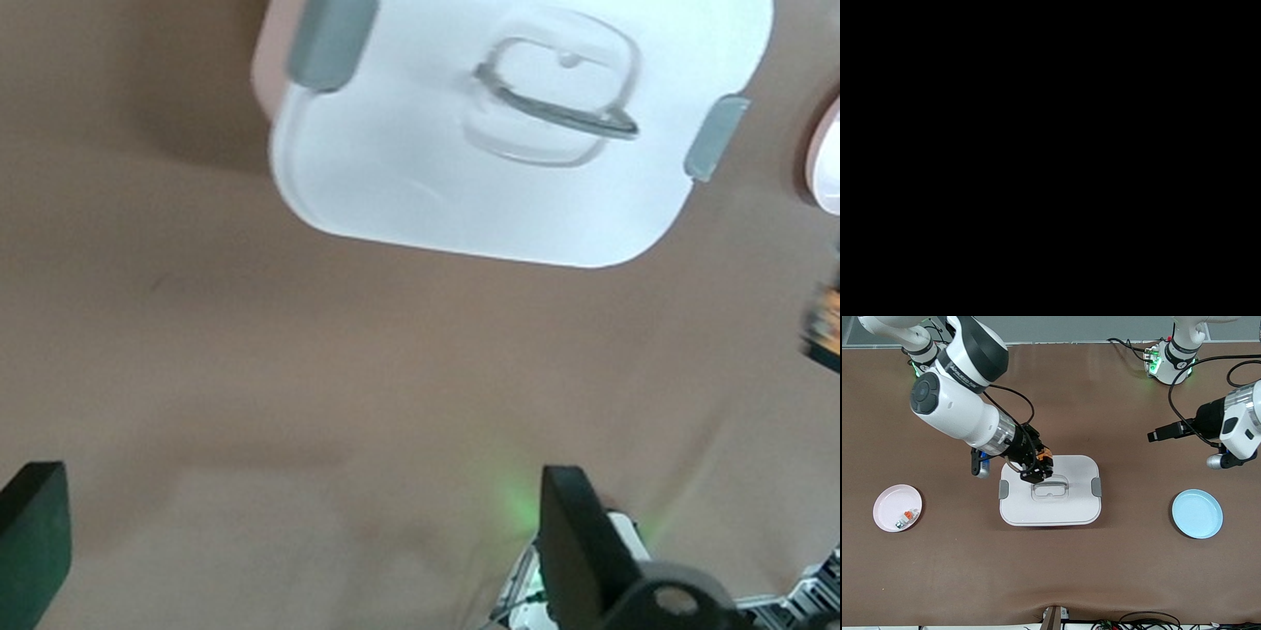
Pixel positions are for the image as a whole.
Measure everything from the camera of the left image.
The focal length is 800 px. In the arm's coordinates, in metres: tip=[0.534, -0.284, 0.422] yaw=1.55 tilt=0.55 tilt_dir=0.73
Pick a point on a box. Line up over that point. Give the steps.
Box: pixel (513, 196)
Going straight down, the gripper lands at: (77, 20)
Gap right in the image ≈ 0.241 m
Gap up in the image ≈ -0.108 m
Image right, in the arm's axes = (cos(yaw), sin(yaw)) = (cos(1.55), sin(1.55)) = (0.021, 1.000)
Image up, in the arm's axes = (-sin(yaw), cos(yaw)) = (-1.000, 0.021)
Move = gap right × image right + gap up × image up = 0.241 × (0.021, 1.000) + (-0.108) × (-1.000, 0.021) = (0.113, 0.239) m
Target = tip + move = (0.534, -0.284) + (0.113, 0.239) = (0.647, -0.045) m
Length of the move = √(0.113² + 0.239²) = 0.264 m
Lined up before the move (within 0.02 m)? 0.264 ≥ 0.02, so no
